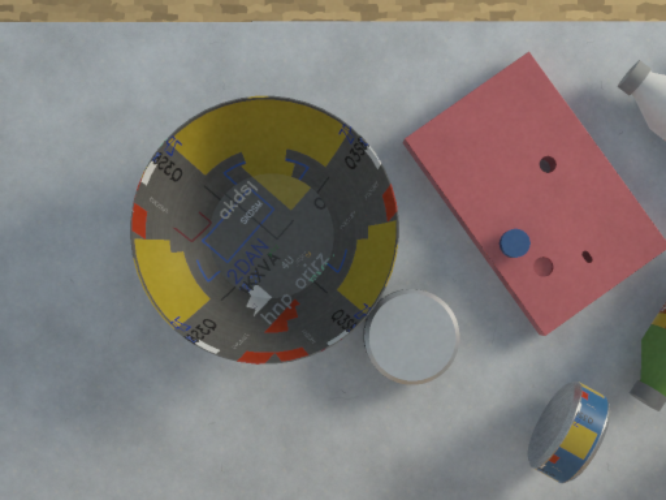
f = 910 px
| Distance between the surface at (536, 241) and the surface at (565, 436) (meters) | 0.18m |
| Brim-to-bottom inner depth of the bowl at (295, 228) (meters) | 0.08m |
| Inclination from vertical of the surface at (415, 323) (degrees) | 90° |
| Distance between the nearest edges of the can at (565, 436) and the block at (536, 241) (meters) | 0.05m |
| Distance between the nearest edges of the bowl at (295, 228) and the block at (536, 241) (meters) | 0.06m |
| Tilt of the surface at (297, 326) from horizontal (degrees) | 54° |
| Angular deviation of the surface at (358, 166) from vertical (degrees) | 30° |
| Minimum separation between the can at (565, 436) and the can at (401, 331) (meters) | 0.10m |
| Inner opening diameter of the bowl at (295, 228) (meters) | 0.22m |
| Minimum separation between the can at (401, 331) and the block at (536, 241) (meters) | 0.06m |
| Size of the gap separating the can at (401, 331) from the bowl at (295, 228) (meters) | 0.03m |
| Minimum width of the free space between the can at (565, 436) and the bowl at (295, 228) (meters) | 0.18m |
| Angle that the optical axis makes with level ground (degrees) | 87° |
